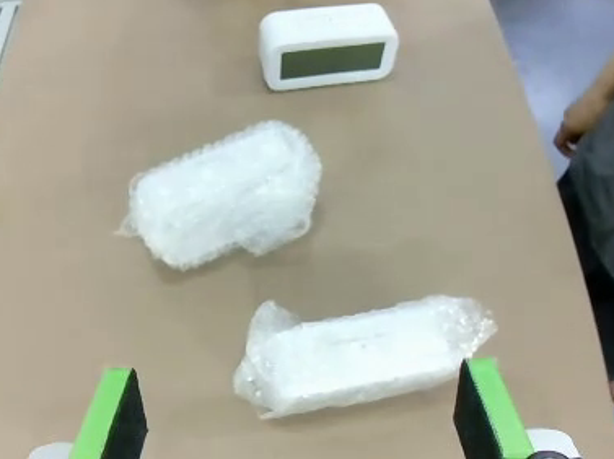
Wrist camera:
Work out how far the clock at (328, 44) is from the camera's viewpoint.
It's roughly 56.6 centimetres from the lens.
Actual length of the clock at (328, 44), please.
Around 14.1 centimetres long.
